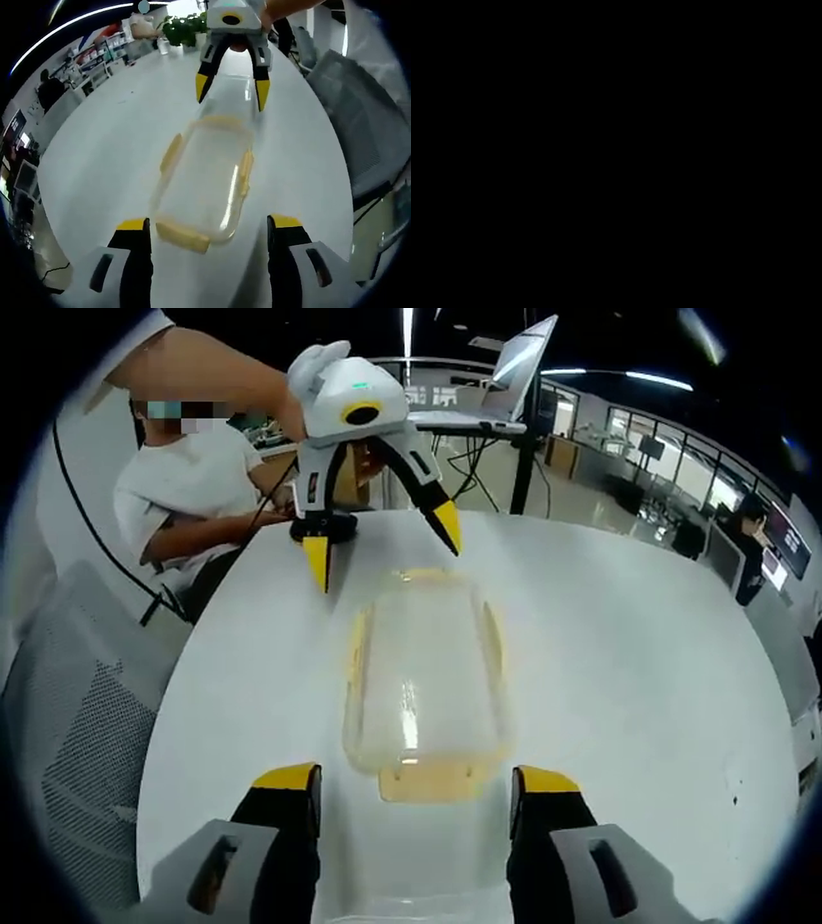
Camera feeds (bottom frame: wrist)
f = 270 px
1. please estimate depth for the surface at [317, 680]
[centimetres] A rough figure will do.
20 cm.
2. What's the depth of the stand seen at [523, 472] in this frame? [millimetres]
492 mm.
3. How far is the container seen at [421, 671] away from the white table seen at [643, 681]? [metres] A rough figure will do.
0.22 m.
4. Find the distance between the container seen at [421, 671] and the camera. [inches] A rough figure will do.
8 in.
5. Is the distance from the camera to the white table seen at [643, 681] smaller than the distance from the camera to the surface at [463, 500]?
Yes.
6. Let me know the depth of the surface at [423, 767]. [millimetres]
149 mm.
